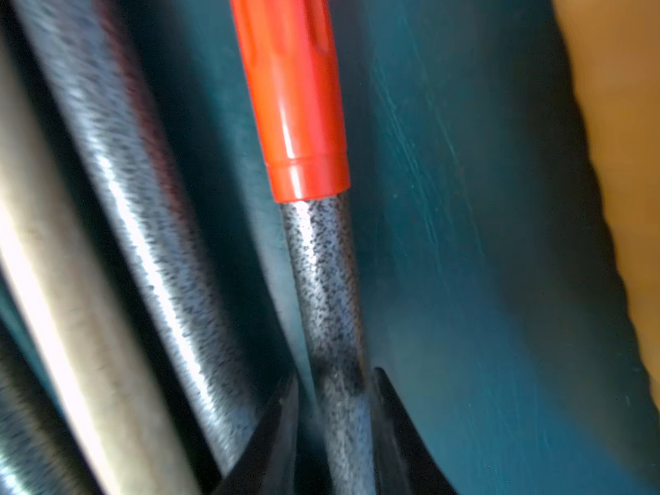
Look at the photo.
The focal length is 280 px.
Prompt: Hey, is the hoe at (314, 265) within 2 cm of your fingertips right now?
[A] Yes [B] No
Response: B

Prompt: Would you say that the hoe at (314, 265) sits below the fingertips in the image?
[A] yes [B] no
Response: B

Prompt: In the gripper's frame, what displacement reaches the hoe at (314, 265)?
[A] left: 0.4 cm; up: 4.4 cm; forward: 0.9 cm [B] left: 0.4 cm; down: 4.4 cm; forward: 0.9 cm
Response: A

